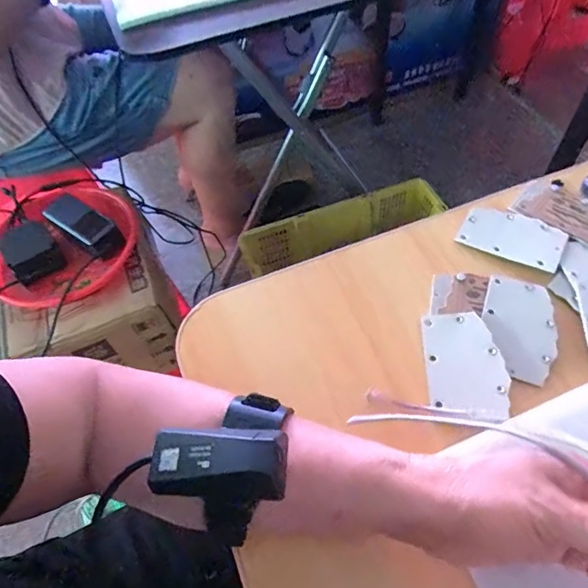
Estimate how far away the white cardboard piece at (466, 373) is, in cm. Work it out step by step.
Edges: (473, 312), (473, 416)
True span ≈ 7.8 cm
Span in pixels = 416 − 312 = 104 px
Focal length ≈ 470 px
Distance from the camera = focal length × true span ÷ span in pixels = 470 × 7.8 ÷ 104 = 35.2 cm
